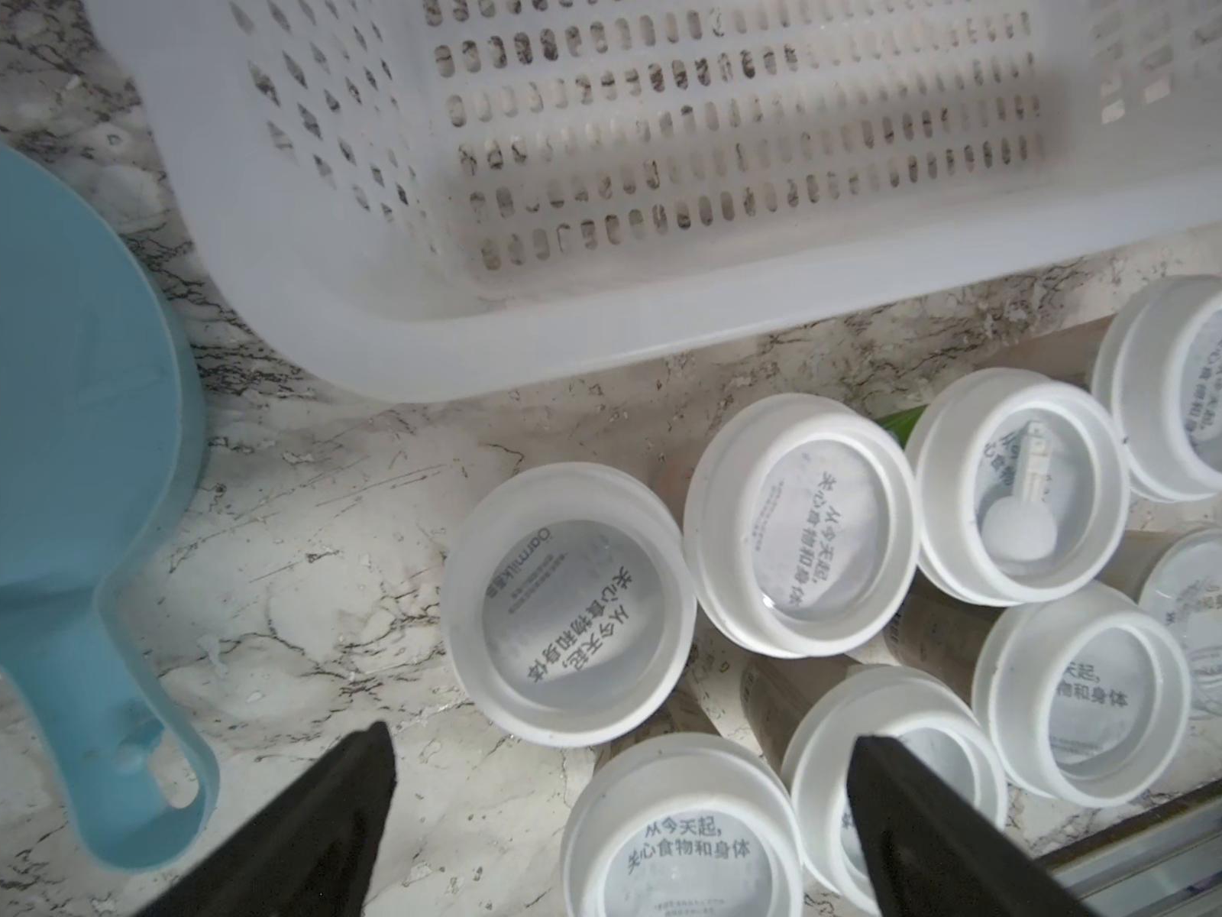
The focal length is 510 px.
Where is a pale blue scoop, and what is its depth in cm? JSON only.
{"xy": [22, 398], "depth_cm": 16.8}
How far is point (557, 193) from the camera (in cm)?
19.4
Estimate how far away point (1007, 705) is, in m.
0.16
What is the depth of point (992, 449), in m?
0.16
